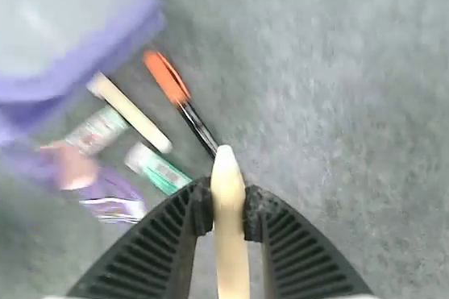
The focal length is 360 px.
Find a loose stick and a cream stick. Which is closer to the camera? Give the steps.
Loose stick: at (130, 113), depth ≈ 28.2 cm
Cream stick: at (229, 255), depth ≈ 12.7 cm
Compare the depths: 12.7 < 28.2
Closer: cream stick
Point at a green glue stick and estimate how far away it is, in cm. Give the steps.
Position in the image: (160, 171)
Edge pixels: (150, 180), (164, 159)
Apparent size = √((164 - 150)² + (180 - 159)²) = 25 px
Real size ≈ 1.9 cm
Depth = focal length × real size / apparent size = 360 × 1.9 / 25 = 27.4 cm
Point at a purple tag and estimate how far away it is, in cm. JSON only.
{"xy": [110, 201], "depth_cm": 28.0}
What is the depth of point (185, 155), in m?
0.288
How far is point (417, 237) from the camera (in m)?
0.297
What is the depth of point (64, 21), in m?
0.287
